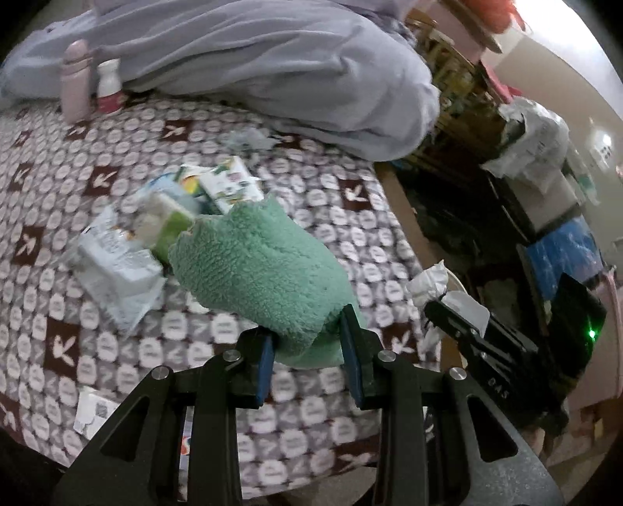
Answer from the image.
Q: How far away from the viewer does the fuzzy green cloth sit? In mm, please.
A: Measured from the camera, the fuzzy green cloth is 87 millimetres away.
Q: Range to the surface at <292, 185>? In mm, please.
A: The distance between the lens and the surface at <292, 185> is 316 millimetres.
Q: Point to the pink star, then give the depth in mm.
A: I'd need a view that shows the pink star, and this one doesn't.
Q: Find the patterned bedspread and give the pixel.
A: <343, 218>
